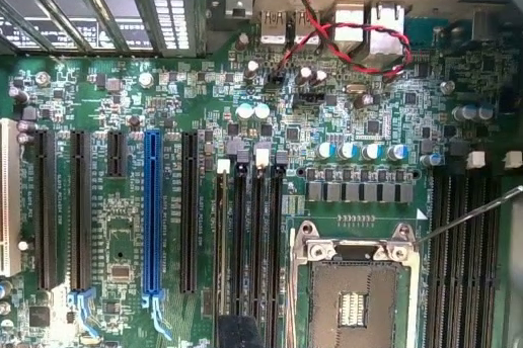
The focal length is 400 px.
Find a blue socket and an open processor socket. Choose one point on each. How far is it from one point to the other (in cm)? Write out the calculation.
Blue socket: pixel (151, 214), depth ≈ 22.3 cm
Open processor socket: pixel (352, 305), depth ≈ 23.1 cm
Offset across the image ≈ 12.7 cm
Depth offset = 23.1 − 22.3 = 0.8 cm
Total distance = √(offset across the image² + depth offset²) = √(12.7² + 0.8²) = 12.7 cm
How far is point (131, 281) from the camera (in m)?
0.230
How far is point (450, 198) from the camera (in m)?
0.226
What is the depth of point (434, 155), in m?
0.219
